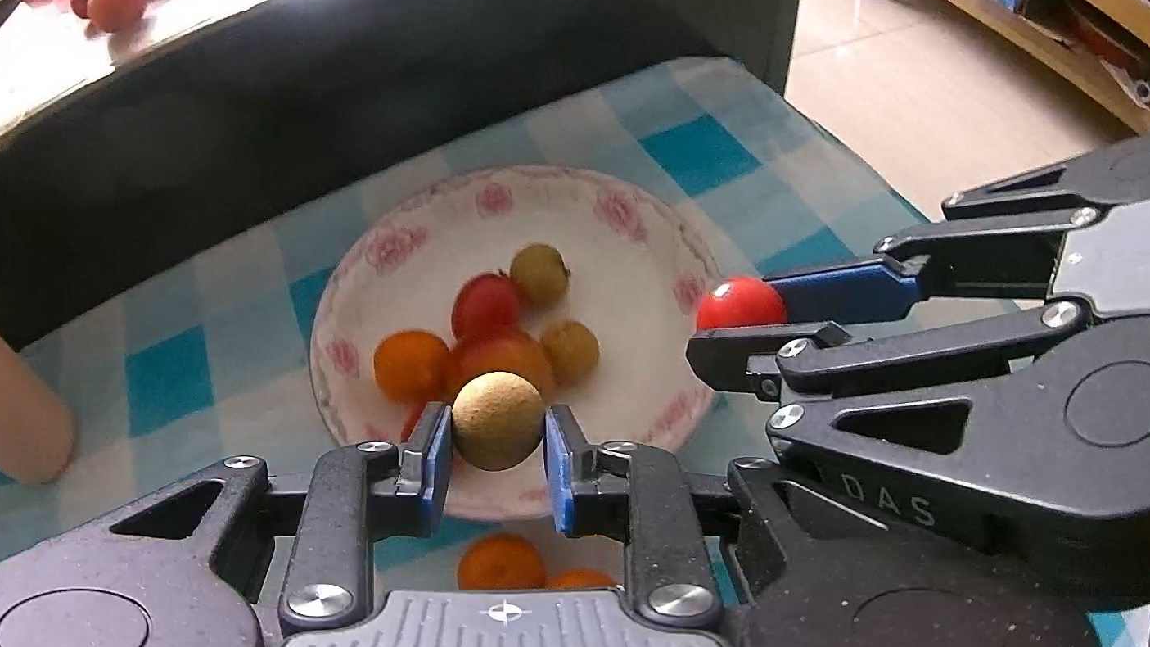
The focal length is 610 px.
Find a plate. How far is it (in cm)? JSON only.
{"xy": [638, 225], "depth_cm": 29.6}
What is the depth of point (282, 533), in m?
0.097
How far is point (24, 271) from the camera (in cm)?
28.9
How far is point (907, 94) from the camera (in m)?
0.852
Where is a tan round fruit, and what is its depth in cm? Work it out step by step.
Position in the image: (498, 422)
Opposite edges: (490, 471), (503, 372)
Apparent size = √((503 - 490)² + (471 - 372)²) = 100 px
Real size ≈ 2.5 cm
Depth = focal length × real size / apparent size = 610 × 2.5 / 100 = 15.2 cm
